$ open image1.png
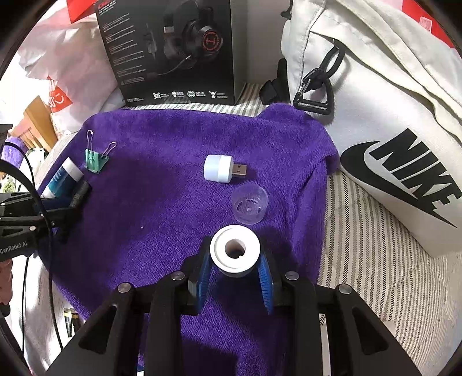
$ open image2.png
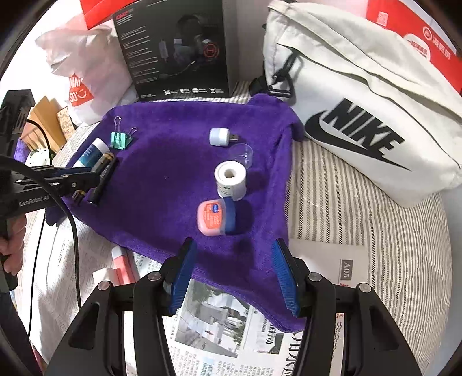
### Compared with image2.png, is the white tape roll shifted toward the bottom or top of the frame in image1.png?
bottom

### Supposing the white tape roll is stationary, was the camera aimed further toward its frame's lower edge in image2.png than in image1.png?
yes

